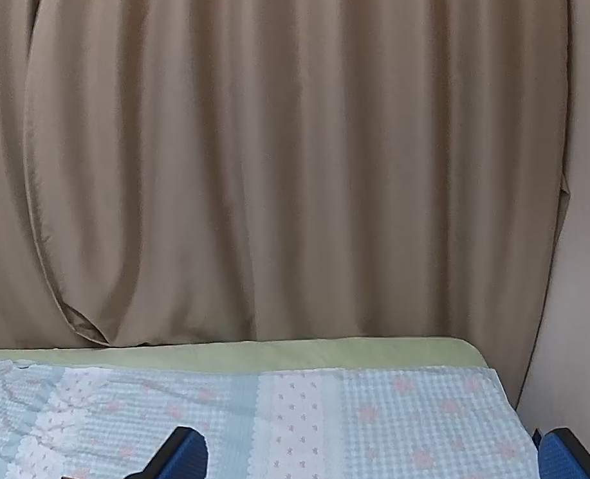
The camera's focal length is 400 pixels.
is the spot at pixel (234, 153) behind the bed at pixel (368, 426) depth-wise yes
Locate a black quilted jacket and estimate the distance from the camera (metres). No black quilted jacket in view, so I can't say.
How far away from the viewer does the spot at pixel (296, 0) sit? 0.80 m
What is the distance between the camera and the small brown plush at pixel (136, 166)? This image doesn't seem to have a small brown plush in it.
